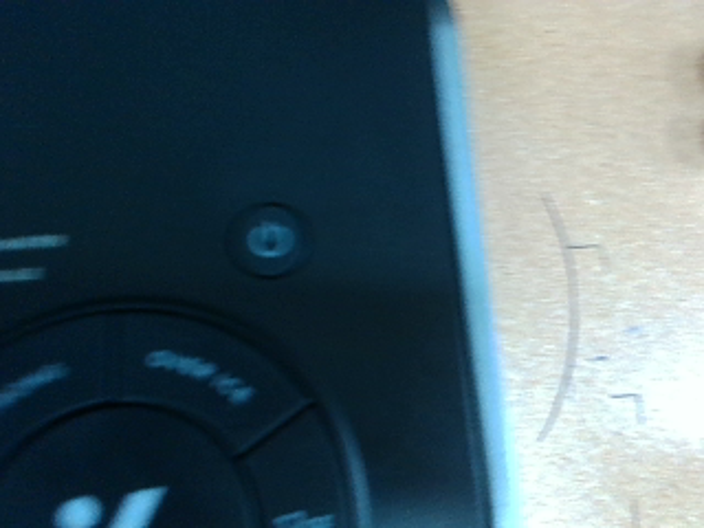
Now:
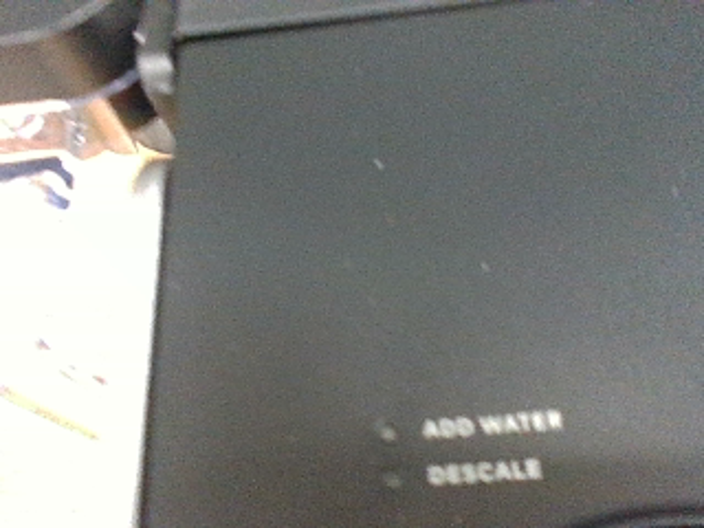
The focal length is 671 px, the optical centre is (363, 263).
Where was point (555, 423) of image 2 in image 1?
[57, 244]
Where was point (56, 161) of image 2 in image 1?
out of view
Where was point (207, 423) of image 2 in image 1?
out of view
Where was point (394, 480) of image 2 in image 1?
out of view
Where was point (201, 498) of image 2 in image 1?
out of view
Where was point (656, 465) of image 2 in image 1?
[124, 271]
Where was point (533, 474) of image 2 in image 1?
[36, 279]
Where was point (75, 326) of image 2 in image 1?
out of view
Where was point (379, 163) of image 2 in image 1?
out of view
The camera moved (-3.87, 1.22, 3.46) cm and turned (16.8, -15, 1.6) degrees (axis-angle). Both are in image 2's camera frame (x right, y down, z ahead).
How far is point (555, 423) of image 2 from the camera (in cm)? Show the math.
Match in image 1: (57, 244)
Lens distortion: small
Without the rotation = (57, 244) rotated by (-16.8, 15, -1.6) degrees = (247, 446)
Disparity in x = 247 - 555 = -308 px
Pixels from centre = 247 - 363 = -116 px
Depth = (focal length * move right - pixels from centre * move ahead) / disparity = (671 * (-3.87) - (-116) * 3.46) / (-308) = (-2596.77 - (-401.36)) / (-308) = -2195.41 / (-308) = 7.1 cm
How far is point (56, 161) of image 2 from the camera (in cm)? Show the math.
Match in image 1: out of view, so can't triangulate
Depth: about 13.6 cm
